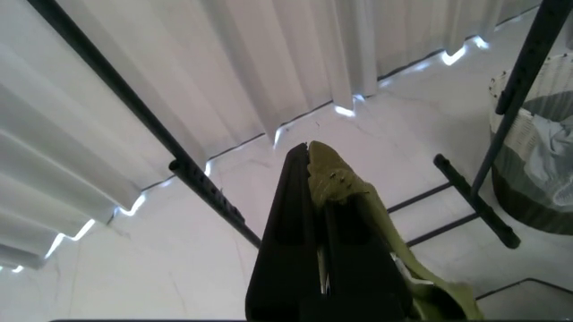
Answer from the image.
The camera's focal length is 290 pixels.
> Say which is nearer to the lens: point (285, 22) or point (495, 52). Reply in plain English.
The closer one is point (285, 22).
> What's the camera depth reading for point (380, 49), in m? Reply in plain English.
Looks like 1.36 metres.
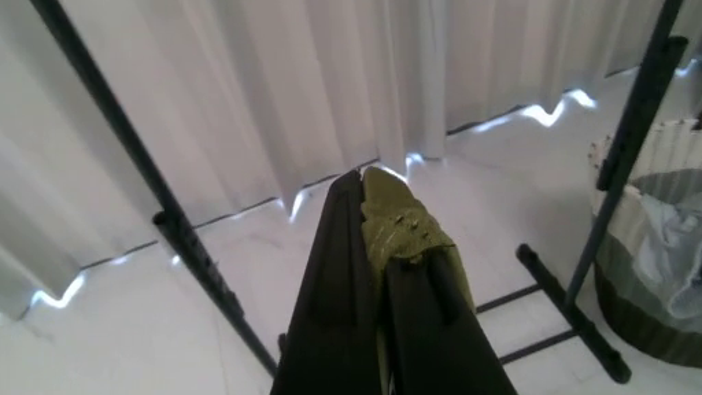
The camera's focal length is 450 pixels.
> Say which is nearer to the lens: point (523, 59) or point (220, 69). Reply in plain English.
The closer one is point (220, 69).
> What's the camera depth reading for point (95, 120), in m? Reply in plain English.
Looks like 1.10 metres.
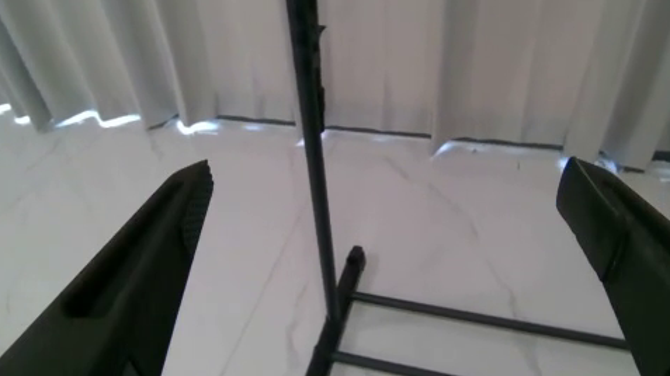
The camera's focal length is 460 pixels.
> Say which is nearer to the lens: point (502, 155) or point (457, 305). Reply in plain English.
The closer one is point (457, 305).
> What's the camera depth reading for point (540, 7), in m? Reply in plain English.
Looks like 1.10 metres.
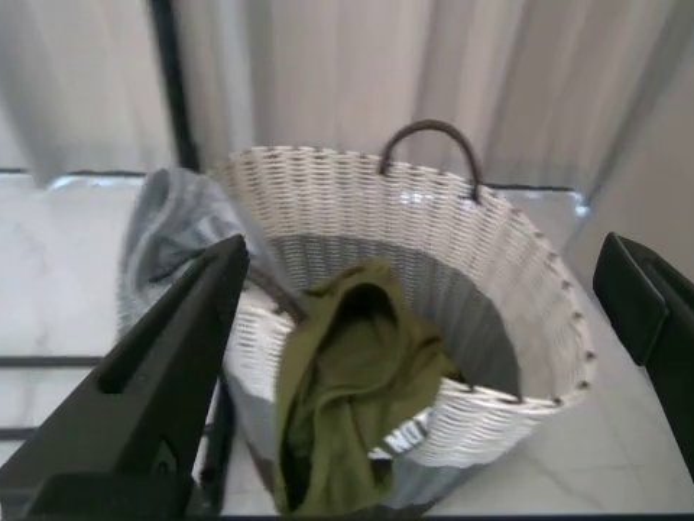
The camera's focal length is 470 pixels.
> Say which is nearer to the lens: point (174, 227) or point (566, 115). Reply in plain English.
The closer one is point (174, 227).
> What's the camera depth reading for point (221, 115), in m? Reply in plain English.
Looks like 1.23 metres.
